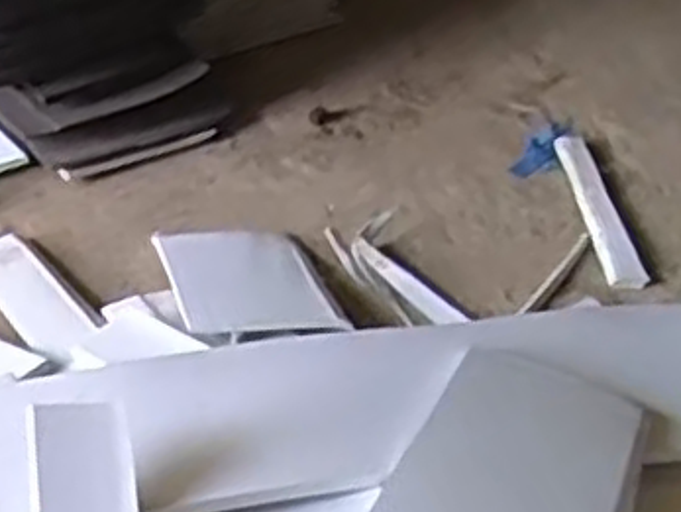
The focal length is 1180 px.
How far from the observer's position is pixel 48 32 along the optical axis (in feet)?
4.137

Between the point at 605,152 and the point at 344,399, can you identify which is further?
the point at 605,152

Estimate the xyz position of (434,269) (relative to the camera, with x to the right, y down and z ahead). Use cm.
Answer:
(9.7, 1.5, 123.8)

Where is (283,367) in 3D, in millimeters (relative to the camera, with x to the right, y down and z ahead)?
(-50, 98, 1024)

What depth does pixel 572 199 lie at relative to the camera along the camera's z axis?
1342 millimetres

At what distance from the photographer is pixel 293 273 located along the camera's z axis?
1186 mm

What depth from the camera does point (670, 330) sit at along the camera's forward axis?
45.93 inches

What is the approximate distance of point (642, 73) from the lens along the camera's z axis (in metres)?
1.564

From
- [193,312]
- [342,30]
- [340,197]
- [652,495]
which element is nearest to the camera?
[652,495]

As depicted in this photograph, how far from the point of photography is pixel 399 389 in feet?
3.168

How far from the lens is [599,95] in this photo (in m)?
1.538

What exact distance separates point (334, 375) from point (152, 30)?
1.736 ft

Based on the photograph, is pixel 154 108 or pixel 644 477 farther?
pixel 154 108

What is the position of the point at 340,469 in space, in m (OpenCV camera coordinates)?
(0.000, 0.157, 0.859)

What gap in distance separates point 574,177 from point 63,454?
2.518 ft

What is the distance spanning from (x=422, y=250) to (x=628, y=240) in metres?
0.214

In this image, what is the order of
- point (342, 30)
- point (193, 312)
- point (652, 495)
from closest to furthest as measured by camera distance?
point (652, 495) < point (193, 312) < point (342, 30)

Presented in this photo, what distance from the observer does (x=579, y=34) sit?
1.660m

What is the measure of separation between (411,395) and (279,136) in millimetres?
540

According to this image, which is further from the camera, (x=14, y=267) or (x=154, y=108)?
(x=154, y=108)

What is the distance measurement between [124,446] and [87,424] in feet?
0.108

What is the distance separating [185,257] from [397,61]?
1.804 feet

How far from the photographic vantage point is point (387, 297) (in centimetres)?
119.1
